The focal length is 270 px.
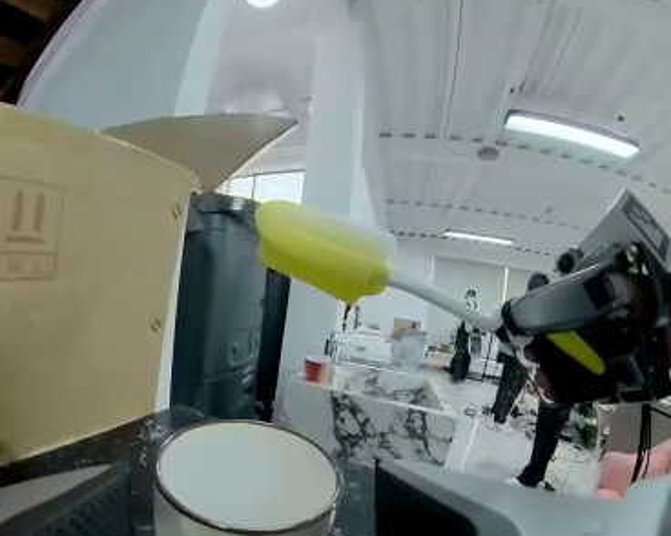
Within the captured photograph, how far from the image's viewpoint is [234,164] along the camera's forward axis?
13.02 inches

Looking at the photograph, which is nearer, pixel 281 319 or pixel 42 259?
pixel 42 259

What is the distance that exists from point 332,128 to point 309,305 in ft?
2.906

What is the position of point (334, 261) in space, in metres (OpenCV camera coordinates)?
(0.000, -0.004, 0.159)

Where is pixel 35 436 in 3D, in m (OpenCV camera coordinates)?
(-0.238, 0.128, 0.107)

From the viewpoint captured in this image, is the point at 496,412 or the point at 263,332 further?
the point at 496,412

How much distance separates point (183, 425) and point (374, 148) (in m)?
3.293

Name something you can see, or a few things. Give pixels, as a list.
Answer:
- white ceramic cup [243, 515]

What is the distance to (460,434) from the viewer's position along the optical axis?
2442 mm

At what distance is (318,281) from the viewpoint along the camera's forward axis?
6.65 inches

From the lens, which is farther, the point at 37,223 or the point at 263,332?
the point at 263,332

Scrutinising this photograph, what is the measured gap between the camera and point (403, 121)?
2780 mm

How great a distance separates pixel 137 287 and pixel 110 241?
54mm

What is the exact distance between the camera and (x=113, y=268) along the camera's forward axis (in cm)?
18.4

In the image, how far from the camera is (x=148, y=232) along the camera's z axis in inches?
8.53

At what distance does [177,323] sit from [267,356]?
651 mm

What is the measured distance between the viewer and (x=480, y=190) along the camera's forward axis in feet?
12.808

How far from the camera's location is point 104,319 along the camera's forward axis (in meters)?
0.178
